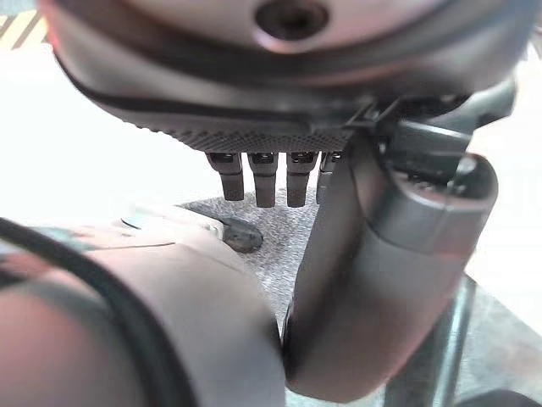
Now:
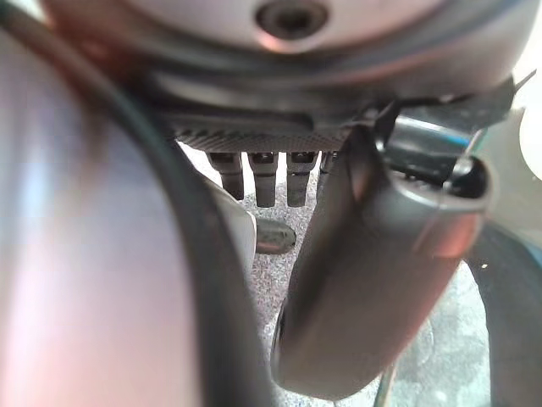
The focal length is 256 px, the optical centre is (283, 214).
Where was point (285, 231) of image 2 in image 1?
[254, 233]
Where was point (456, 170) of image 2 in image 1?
on the gripper
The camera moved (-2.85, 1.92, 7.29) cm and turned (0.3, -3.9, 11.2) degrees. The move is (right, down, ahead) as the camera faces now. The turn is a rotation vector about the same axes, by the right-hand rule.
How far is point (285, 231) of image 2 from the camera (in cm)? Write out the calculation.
Match in image 1: (254, 233)
Lens distortion: small
Without the rotation = (254, 233) rotated by (-0.3, 3.9, -11.2) degrees = (276, 238)
Disparity in x = 276 - 285 = -9 px, too small to triangulate
Estimated depth ≈ 55.9 cm
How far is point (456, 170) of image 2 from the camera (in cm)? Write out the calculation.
Match in image 1: it moves with the camera, so can't triangulate
Estimated depth ≈ 5.8 cm
